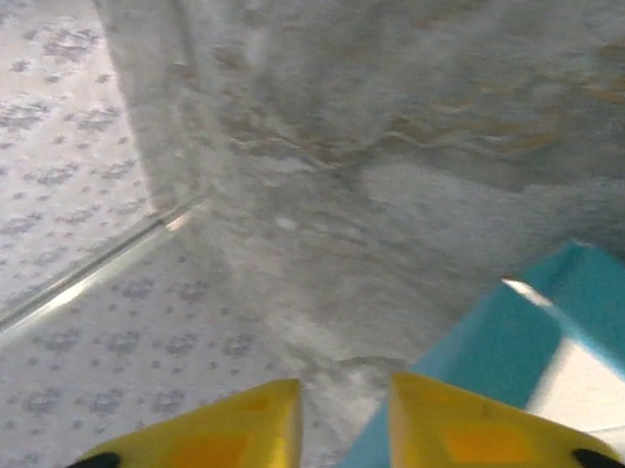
As far as I can tell, point (x=393, y=32) is 18.2 centimeters from the camera.
Out of point (x=98, y=105) and point (x=96, y=412), closest to the camera is point (x=98, y=105).
As far as I can tell, point (x=352, y=344) is 44.4 centimeters from the camera.
From the lens, point (x=163, y=203) is about 73.4 centimeters away.
The scene depth at point (x=228, y=267) is 64.9 centimeters.
Measured in 3D, the distance from point (x=96, y=412) to point (x=163, y=203) is 32.2 centimeters.
